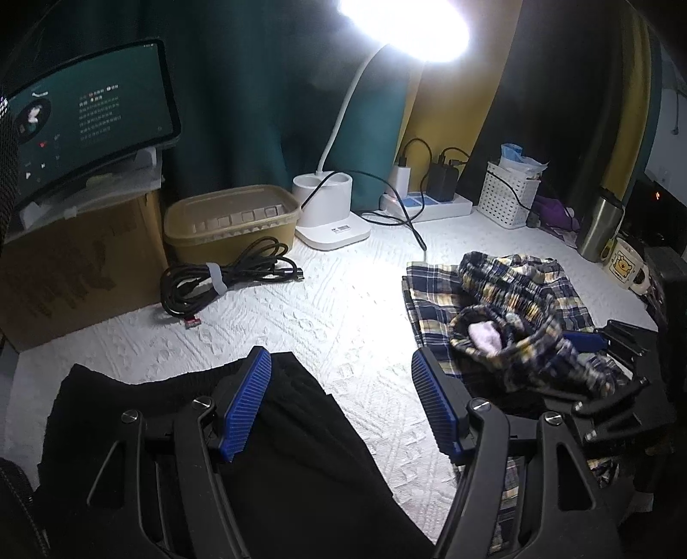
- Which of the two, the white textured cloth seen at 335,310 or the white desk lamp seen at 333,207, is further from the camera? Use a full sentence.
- Of the pair the white textured cloth seen at 335,310 and the white desk lamp seen at 333,207, the one farther out is the white desk lamp.
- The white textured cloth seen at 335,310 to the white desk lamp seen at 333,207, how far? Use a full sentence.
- The real-world distance between the white textured cloth seen at 335,310 and the white desk lamp seen at 333,207 is approximately 16.3 centimetres.
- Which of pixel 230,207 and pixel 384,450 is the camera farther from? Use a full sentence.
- Of pixel 230,207 and pixel 384,450, the more distant from the viewpoint is pixel 230,207.
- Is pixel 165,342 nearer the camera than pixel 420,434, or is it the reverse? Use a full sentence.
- For pixel 165,342 versus pixel 420,434, closer to the camera is pixel 420,434.
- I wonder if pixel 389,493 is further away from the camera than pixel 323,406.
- No
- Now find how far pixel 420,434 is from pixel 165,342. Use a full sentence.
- Pixel 165,342 and pixel 420,434 are 23.0 centimetres apart.
